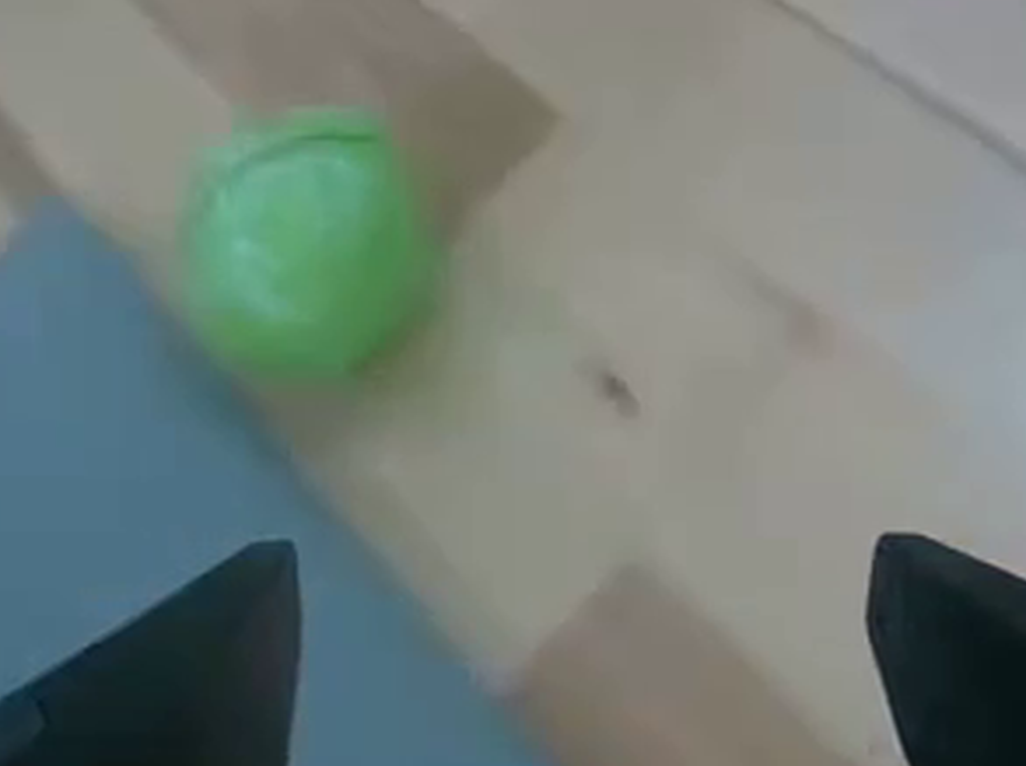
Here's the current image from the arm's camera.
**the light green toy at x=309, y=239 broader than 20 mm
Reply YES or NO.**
YES

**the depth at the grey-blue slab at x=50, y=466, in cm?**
Close to 24.1 cm.

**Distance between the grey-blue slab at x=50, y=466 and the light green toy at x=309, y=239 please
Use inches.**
3.3 in or so.

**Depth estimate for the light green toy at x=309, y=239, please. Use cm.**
Somewhere near 20.3 cm.

